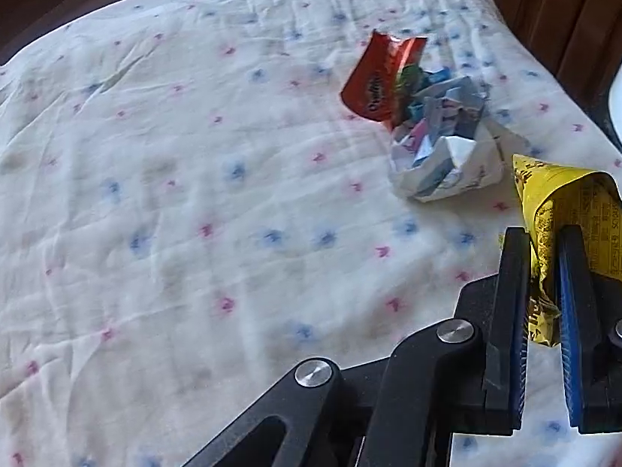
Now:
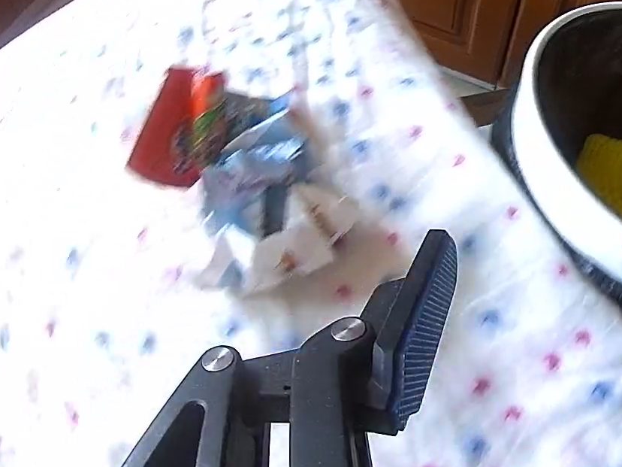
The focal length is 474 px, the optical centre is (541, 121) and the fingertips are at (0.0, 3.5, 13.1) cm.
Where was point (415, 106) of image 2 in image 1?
[541, 90]
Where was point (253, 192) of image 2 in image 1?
[449, 123]
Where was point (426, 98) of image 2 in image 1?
[548, 86]
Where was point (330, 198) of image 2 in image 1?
[505, 133]
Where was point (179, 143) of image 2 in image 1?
[371, 88]
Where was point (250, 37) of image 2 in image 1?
[398, 28]
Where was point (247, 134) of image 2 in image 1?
[438, 86]
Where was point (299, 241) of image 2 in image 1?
[489, 156]
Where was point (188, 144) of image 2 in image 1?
[381, 89]
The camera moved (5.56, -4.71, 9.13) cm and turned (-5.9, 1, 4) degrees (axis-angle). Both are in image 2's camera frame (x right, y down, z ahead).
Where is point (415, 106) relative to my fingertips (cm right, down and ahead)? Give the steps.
Same point in image 1: (541, 90)
Lens distortion: small
Without the rotation = (541, 90) rotated by (5.9, -1, -4) degrees = (529, 41)
Disparity in x = 529 - 415 = 114 px
Pixels from centre = 529 - 541 = -12 px
Depth = (focal length * move right - pixels from centre * move ahead) / disparity = (474 * 5.56 - (-12) * 9.13) / 114 = (2635.44 - (-109.56)) / 114 = 2745 / 114 = 24.1 cm
Right of the camera ~ -6.6 cm
Down from the camera ~ -0.8 cm
From the fingertips = (right, down, depth) - fingertips = (-6.6, -0.8, 24.1) - (0.0, 3.5, 13.1) = (-6.6, -4.3, 11.0) cm
If I closed now, would that point be between the fingertips? no
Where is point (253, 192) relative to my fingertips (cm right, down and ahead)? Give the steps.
Same point in image 1: (449, 123)
Lens distortion: too large to triangulate
Depth ~ 15.0 cm
Right of the camera ~ -10.6 cm
Down from the camera ~ 2.6 cm
From the fingertips = (right, down, depth) - fingertips = (-10.6, 2.6, 15.0) - (0.0, 3.5, 13.1) = (-10.6, -0.9, 1.9) cm
If I closed now, would that point be between the fingertips? no
